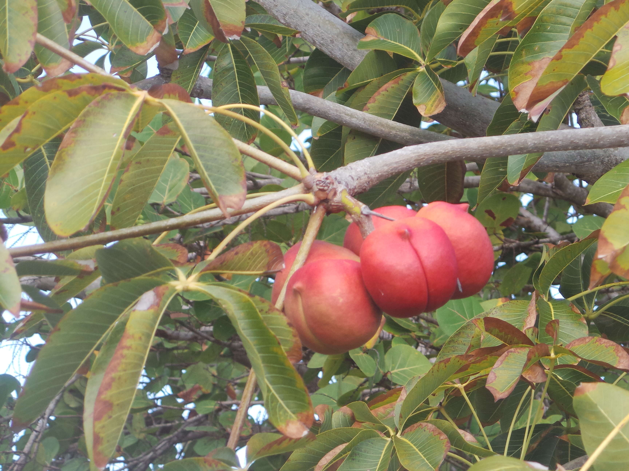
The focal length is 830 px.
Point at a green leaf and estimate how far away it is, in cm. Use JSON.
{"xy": [121, 375], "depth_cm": 59.3}
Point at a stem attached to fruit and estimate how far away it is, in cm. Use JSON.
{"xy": [304, 249], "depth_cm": 74.5}
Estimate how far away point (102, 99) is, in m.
0.641
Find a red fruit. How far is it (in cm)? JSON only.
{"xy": [408, 266], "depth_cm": 71.0}
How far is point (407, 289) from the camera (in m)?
0.716
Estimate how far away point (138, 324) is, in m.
0.611
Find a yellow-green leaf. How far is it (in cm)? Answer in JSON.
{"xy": [89, 161], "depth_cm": 62.1}
